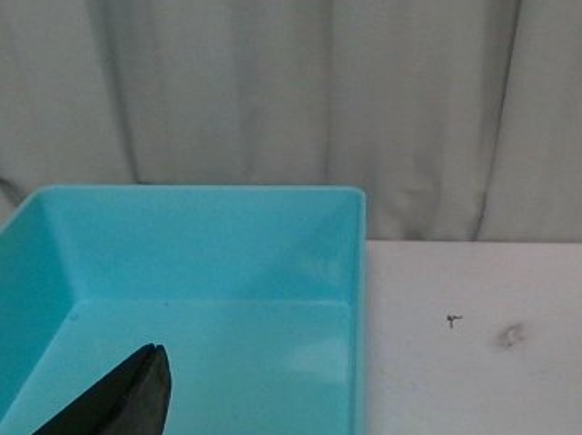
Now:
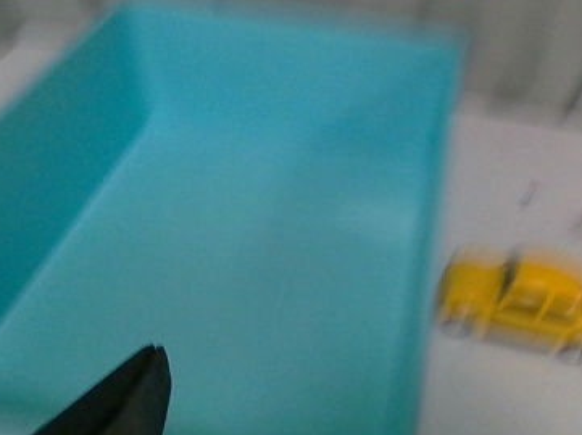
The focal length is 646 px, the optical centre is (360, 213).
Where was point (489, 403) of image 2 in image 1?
out of view
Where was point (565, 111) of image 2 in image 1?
[473, 232]
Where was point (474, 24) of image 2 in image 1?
[376, 166]
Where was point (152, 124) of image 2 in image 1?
[77, 299]
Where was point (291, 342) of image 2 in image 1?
out of view
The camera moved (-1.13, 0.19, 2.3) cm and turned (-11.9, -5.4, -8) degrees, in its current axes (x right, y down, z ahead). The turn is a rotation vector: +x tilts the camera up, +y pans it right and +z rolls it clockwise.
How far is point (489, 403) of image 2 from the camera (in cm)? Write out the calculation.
In image 1: out of view, so can't triangulate
Depth by eye ~ 35.3 cm
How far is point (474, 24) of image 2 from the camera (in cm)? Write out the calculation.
In image 1: (376, 166)
Lens distortion: small
Corrected for the turn = (376, 166) rotated by (11.9, 5.4, 8) degrees = (455, 34)
Disparity in x = 455 - 474 = -19 px
Pixels from centre = 455 - 360 = 95 px
Depth = (focal length * move right - pixels from centre * move ahead) / disparity = (646 * (-1.13) - 95 * 2.3) / (-19) = (-729.98 - 218.5) / (-19) = -948.48 / (-19) = 49.9 cm
